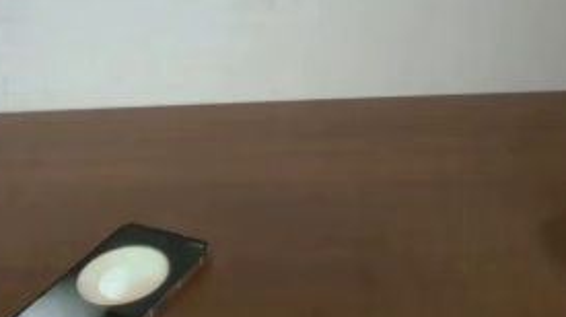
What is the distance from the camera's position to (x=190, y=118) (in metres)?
0.614

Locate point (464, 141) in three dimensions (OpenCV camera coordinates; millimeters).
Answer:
(142, -13, 532)

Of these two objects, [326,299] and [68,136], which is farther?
[68,136]

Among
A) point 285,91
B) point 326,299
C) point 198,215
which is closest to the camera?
point 326,299

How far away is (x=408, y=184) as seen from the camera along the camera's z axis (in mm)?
480

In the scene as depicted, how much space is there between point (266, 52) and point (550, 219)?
291 mm

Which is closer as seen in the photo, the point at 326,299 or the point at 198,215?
the point at 326,299

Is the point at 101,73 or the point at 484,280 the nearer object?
the point at 484,280

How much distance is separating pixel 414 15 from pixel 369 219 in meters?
0.219

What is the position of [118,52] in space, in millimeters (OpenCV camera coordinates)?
(-154, -99, 622)

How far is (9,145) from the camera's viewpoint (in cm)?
59.5

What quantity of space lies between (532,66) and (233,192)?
0.294 metres

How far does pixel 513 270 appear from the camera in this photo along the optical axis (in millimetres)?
386

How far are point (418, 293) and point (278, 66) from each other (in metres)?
0.298

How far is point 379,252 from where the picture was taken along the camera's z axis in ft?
1.349

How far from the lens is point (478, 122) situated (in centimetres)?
56.0

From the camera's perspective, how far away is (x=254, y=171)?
513 mm

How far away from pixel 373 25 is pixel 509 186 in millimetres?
198

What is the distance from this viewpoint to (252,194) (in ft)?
1.589

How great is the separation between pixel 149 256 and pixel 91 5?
0.948 ft

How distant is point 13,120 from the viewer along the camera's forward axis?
643 mm

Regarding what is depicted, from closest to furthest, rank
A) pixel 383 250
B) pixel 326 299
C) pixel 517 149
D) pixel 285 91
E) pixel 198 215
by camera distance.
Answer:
pixel 326 299 < pixel 383 250 < pixel 198 215 < pixel 517 149 < pixel 285 91

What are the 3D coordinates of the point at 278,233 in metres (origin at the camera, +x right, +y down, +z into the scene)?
(-0.003, 0.049, 0.438)
